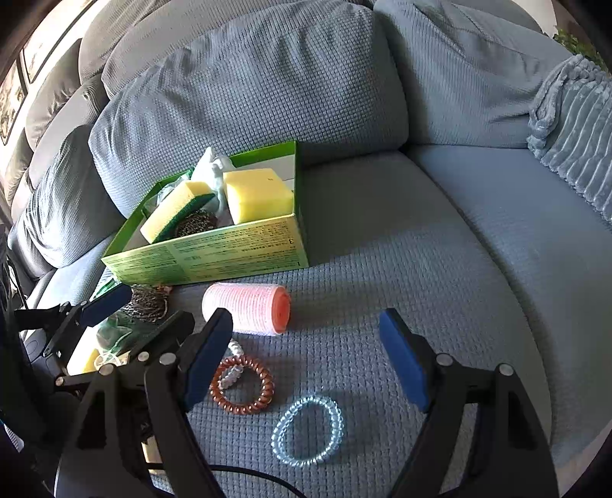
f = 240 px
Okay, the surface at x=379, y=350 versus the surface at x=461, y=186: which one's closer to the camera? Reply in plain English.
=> Between the surface at x=379, y=350 and the surface at x=461, y=186, the lens is nearest to the surface at x=379, y=350.
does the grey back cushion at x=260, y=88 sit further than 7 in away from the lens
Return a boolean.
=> true
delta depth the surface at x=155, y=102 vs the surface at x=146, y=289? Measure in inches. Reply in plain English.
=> Relative to the camera, the surface at x=155, y=102 is deeper than the surface at x=146, y=289 by 3.1 in.
